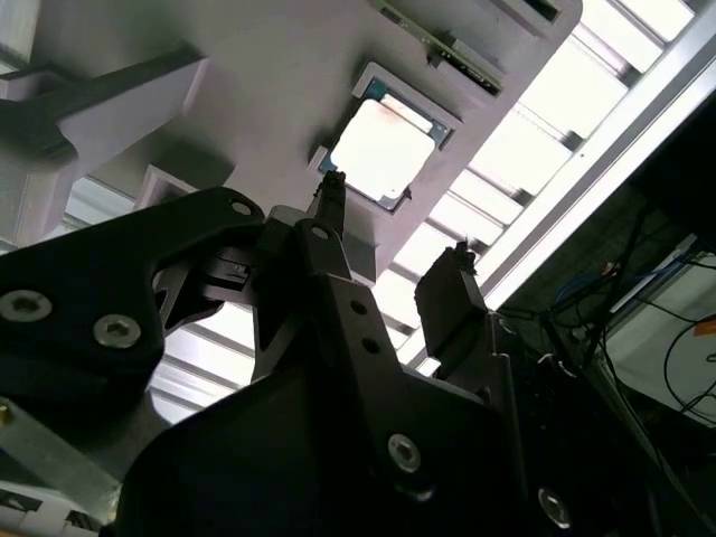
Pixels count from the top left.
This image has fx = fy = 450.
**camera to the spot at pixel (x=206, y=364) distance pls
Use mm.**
338 millimeters

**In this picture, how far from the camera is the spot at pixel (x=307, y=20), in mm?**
208 millimeters

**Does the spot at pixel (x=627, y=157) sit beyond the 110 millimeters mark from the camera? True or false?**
true

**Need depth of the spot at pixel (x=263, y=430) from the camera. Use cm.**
6.5 centimeters

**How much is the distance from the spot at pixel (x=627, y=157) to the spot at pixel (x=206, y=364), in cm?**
31.2 centimeters

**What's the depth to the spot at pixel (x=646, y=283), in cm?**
100.5 centimeters

